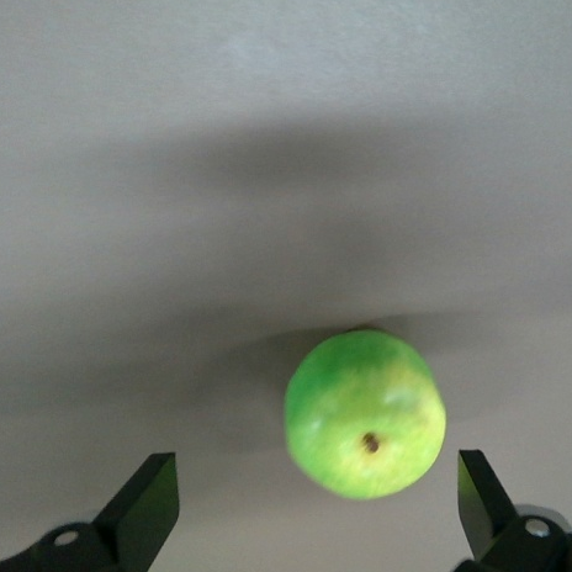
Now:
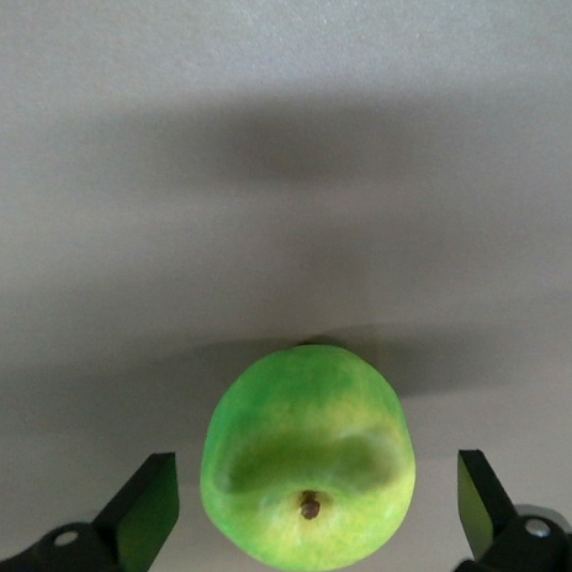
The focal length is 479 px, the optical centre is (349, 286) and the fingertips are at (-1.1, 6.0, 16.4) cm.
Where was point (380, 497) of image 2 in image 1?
[422, 435]
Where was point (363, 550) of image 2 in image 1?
[410, 476]
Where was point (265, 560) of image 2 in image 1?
[338, 488]
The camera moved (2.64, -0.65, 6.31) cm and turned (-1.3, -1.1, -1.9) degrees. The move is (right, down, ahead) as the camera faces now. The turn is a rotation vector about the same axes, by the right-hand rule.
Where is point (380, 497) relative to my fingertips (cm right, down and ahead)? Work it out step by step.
In image 1: (422, 435)
Lens distortion: small
Without the rotation = (422, 435) rotated by (1.3, 1.1, 1.9) degrees = (426, 426)
Shift in y = 426 − 497 = -71 px
Pixels from centre = 426 − 286 = 140 px
Depth = (focal length × move down − pixels from centre × move ahead) ÷ shift = (479 × (-0.65) − 140 × 6.31) ÷ (-71) = (-311.35 − 883.4) ÷ (-71) = -1194.75 ÷ (-71) = 16.8 cm
Right of the camera = (x − centre x) × depth ÷ focal length = (380 − 349) × 16.8 ÷ 479 = 1.1 cm
Down from the camera = (y − centre y) × depth ÷ focal length = (497 − 286) × 16.8 ÷ 479 = 7.4 cm
Offset = (right, down, depth) − fingertips = (1.1, 7.4, 16.8) − (-1.1, 6.0, 16.4) = (2.2, 1.4, 0.4) cm
Between the fingers? maybe
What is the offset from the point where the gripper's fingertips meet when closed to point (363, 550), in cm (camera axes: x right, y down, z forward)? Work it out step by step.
In image 1: (410, 476)
Lens distortion: small
Without the rotation = (410, 476) rotated by (1.3, 1.1, 1.9) degrees = (413, 466)
Shift in y = 466 − 550 = -84 px
Pixels from centre = 466 − 286 = 180 px
Depth = (focal length × move down − pixels from centre × move ahead) ÷ shift = (479 × (-0.65) − 180 × 6.31) ÷ (-84) = (-311.35 − 1135.8) ÷ (-84) = -1447.15 ÷ (-84) = 17.2 cm
Right of the camera = (x − centre x) × depth ÷ focal length = (363 − 349) × 17.2 ÷ 479 = 0.5 cm
Down from the camera = (y − centre y) × depth ÷ focal length = (550 − 286) × 17.2 ÷ 479 = 9.5 cm
Offset = (right, down, depth) − fingertips = (0.5, 9.5, 17.2) − (-1.1, 6.0, 16.4) = (1.6, 3.5, 0.8) cm
Between the fingers? no
